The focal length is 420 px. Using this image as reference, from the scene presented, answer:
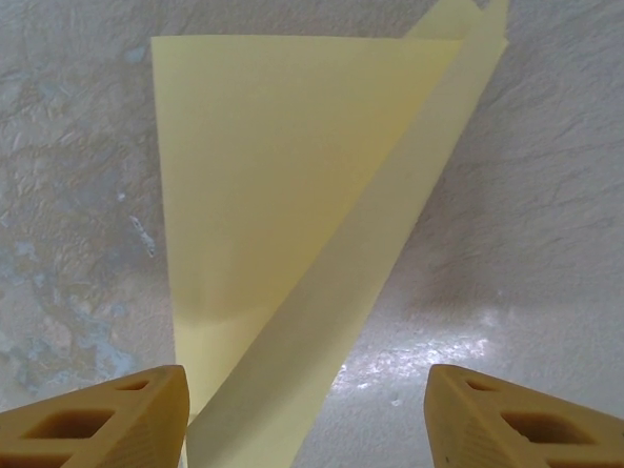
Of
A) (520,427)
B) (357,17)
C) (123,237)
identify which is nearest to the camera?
(520,427)

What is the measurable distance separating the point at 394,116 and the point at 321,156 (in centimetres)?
2.0

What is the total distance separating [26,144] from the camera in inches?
4.35

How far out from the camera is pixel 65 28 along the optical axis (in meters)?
0.101

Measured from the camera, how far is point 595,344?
4.33 inches

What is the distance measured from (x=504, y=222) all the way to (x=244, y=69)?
7.4 centimetres

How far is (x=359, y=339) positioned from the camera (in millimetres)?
116

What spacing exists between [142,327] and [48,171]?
51mm

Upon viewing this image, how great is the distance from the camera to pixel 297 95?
99 millimetres

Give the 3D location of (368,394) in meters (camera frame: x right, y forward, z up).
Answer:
(0.017, 0.121, -0.047)

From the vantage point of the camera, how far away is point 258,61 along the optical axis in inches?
3.89

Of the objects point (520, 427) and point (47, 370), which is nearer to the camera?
point (520, 427)

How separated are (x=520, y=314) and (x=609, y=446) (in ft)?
0.168

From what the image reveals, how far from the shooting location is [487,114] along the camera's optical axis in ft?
0.320

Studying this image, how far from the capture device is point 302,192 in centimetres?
10.5

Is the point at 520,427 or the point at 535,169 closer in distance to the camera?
the point at 520,427

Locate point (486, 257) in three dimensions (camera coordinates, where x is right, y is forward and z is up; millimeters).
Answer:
(45, 107, -6)
